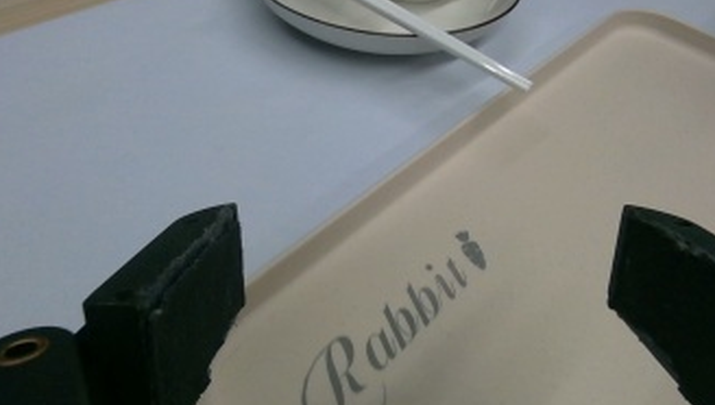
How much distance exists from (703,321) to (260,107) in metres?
0.235

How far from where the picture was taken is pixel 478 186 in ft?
0.759

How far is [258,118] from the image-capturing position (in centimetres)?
26.2

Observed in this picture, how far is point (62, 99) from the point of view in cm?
26.8

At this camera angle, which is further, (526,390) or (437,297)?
(437,297)

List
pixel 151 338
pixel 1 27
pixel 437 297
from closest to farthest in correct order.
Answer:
1. pixel 151 338
2. pixel 437 297
3. pixel 1 27

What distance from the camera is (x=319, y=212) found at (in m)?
0.224

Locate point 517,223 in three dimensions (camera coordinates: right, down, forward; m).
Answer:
(0.075, 0.010, 0.218)

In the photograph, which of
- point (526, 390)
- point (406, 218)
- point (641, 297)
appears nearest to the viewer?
point (641, 297)

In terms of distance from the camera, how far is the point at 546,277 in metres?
0.200

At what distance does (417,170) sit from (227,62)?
0.143 m

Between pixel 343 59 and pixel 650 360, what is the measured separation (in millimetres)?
229

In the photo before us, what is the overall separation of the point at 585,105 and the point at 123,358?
0.277 m

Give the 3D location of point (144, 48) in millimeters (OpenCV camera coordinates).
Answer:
(-130, -95, 298)

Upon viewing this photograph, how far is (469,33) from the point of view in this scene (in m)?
0.270

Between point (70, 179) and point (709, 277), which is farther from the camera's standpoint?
point (70, 179)

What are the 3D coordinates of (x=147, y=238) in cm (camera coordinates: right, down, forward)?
(-9.2, 1.6, 21.4)

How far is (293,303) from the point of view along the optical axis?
192 millimetres

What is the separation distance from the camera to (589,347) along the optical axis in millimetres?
181

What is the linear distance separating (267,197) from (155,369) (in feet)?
0.547

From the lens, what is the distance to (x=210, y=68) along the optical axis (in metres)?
0.288

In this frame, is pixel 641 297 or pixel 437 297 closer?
pixel 641 297

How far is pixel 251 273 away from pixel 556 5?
306 mm
